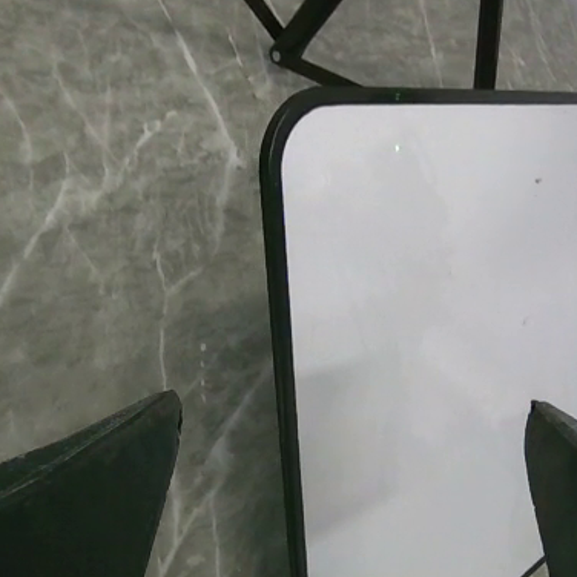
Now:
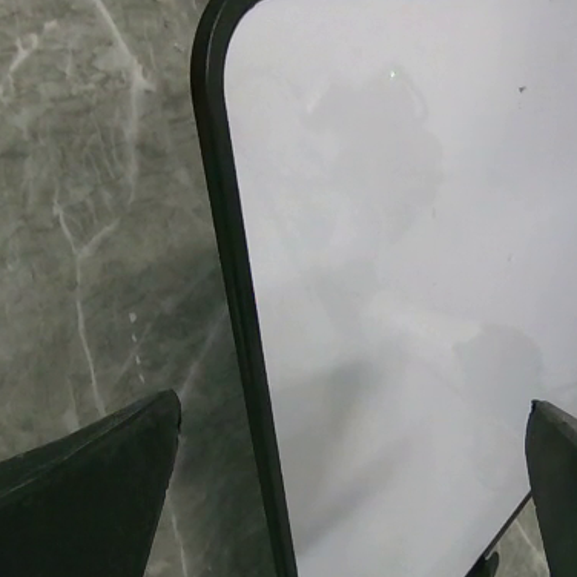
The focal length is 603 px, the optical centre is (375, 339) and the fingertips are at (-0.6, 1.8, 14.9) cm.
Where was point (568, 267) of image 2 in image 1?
out of view
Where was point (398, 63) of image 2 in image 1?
[424, 156]
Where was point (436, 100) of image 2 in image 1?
[456, 185]
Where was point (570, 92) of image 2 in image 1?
out of view
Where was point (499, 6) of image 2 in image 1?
[517, 116]
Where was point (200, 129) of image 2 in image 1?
[262, 197]
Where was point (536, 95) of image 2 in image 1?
[553, 187]
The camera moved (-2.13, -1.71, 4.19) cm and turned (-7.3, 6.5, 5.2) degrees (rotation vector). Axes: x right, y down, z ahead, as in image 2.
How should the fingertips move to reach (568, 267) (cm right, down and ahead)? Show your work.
Same point in image 1: out of view, so can't triangulate
Depth by eye ≈ 33.6 cm
Right of the camera = (x − centre x) × depth ÷ focal length = (568 − 375) × 33.6 ÷ 603 = 10.8 cm
Down from the camera = (y − centre y) × depth ÷ focal length = (267 − 339) × 33.6 ÷ 603 = -4.0 cm
Offset = (right, down, depth) − fingertips = (10.8, -4.0, 33.6) − (-0.6, 1.8, 14.9) = (11.4, -5.8, 18.7) cm
Between the fingers? no
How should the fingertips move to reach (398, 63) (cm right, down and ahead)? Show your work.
Same point in image 1: (424, 156)
Lens distortion: small
Without the rotation = (424, 156) rotated by (7.3, -6.5, -5.2) degrees = (335, 68)
Disparity in x = 335 − 398 = -63 px
Pixels from centre = 335 − 375 = -40 px
Depth = (focal length × move right − pixels from centre × move ahead) ÷ disparity = (603 × (-2.13) − (-40) × 4.19) ÷ (-63) = (-1284.39 − (-167.6)) ÷ (-63) = -1116.79 ÷ (-63) = 17.7 cm
Right of the camera = (x − centre x) × depth ÷ focal length = (398 − 375) × 17.7 ÷ 603 = 0.7 cm
Down from the camera = (y − centre y) × depth ÷ focal length = (63 − 339) × 17.7 ÷ 603 = -8.1 cm
Offset = (right, down, depth) − fingertips = (0.7, -8.1, 17.7) − (-0.6, 1.8, 14.9) = (1.3, -9.9, 2.8) cm
Between the fingers? no
